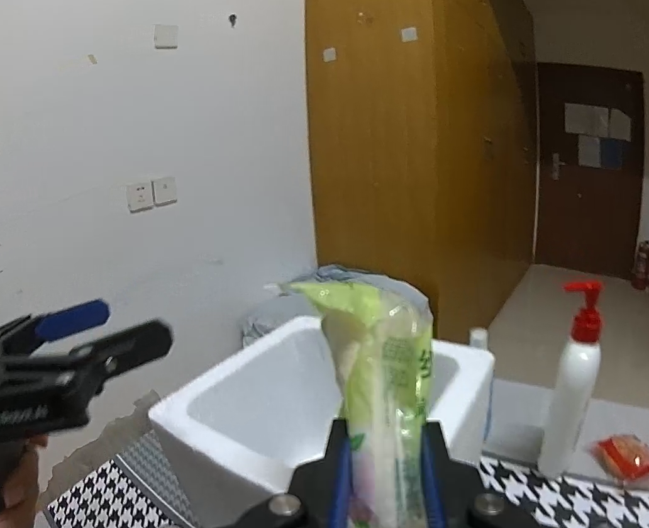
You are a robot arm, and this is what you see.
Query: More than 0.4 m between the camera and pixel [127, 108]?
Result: Yes
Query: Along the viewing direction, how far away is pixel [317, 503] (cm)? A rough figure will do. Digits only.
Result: 7
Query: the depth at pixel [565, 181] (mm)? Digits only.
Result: 3059
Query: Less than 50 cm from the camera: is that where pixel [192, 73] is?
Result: No
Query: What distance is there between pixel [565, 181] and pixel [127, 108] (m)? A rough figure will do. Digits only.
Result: 3.50
